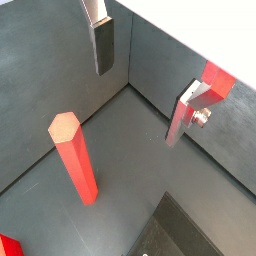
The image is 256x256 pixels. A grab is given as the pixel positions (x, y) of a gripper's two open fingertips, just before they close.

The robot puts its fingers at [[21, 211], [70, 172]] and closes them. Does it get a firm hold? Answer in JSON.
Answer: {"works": false, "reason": "finger_hits_object"}

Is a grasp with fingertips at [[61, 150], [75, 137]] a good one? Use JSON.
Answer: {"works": false, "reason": "too_narrow"}

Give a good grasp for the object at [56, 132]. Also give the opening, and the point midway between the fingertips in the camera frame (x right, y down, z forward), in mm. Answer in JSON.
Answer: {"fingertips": [[49, 160], [91, 134]], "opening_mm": 53, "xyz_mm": [-63, 16, 187]}

